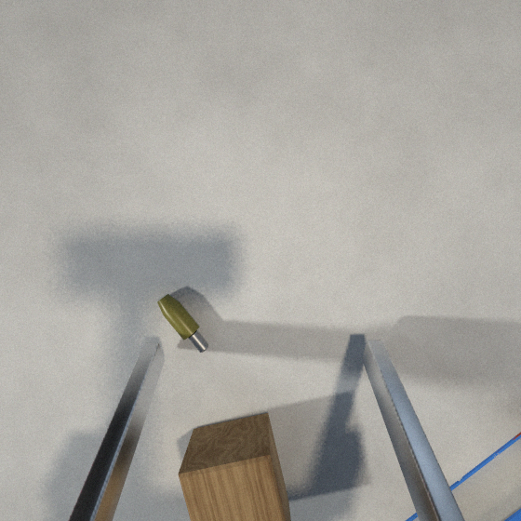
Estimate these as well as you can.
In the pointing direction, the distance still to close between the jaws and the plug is 7 mm.
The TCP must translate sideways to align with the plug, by 40 mm left.
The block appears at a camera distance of 120 mm.
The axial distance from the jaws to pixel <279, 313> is 16 mm.
